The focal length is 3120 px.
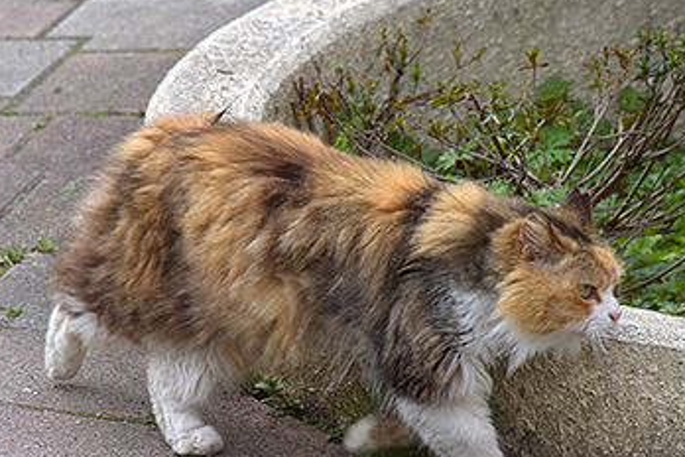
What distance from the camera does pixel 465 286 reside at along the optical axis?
6.76 m

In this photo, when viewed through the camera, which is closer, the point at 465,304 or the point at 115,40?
the point at 465,304

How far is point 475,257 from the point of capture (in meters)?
6.75

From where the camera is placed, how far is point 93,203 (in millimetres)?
7514

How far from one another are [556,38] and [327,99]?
2179mm

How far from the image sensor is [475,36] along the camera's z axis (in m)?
9.89

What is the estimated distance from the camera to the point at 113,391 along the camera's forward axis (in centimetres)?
806

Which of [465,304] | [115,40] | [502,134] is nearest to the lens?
[465,304]

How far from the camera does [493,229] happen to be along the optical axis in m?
6.78

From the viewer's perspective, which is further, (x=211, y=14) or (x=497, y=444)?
(x=211, y=14)

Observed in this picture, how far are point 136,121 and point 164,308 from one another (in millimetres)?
3263

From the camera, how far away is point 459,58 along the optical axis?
9.54m

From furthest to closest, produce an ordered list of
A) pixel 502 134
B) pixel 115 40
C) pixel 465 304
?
pixel 115 40, pixel 502 134, pixel 465 304

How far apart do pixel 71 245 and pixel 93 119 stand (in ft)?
9.81

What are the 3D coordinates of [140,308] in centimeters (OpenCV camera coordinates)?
(-47, 18, 725)

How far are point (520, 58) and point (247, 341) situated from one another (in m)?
3.27

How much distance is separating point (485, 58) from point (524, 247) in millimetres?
3383

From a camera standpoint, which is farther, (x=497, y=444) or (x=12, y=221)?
(x=12, y=221)

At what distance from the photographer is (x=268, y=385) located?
8262 millimetres

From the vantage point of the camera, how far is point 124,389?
26.5ft

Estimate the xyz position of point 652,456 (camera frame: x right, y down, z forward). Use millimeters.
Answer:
(695, 509, 6990)

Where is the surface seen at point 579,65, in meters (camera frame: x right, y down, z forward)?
(0.80, -0.54, 10.45)

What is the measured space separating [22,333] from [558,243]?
2.24 metres
